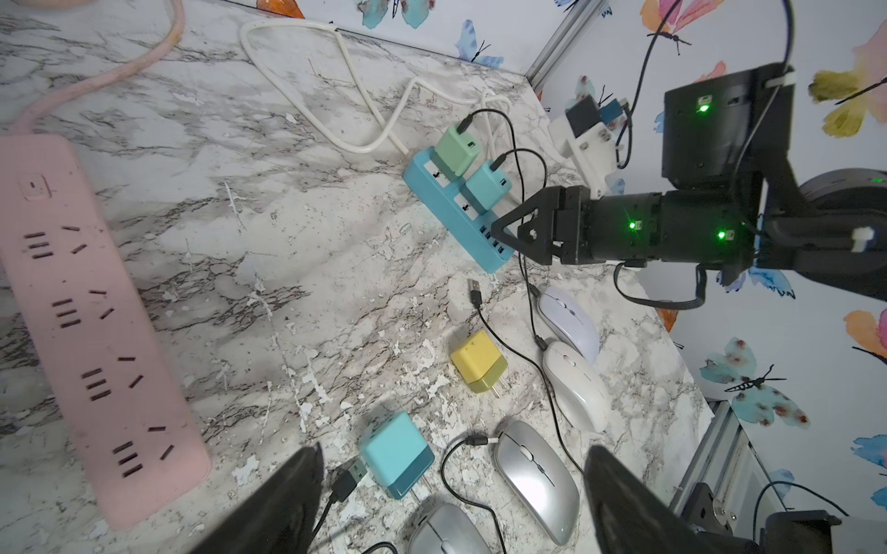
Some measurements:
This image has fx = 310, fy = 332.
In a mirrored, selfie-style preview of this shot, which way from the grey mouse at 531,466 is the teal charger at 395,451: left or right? right
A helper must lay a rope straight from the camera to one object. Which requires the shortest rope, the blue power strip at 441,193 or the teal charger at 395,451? the teal charger
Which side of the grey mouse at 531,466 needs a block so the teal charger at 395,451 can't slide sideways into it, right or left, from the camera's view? left
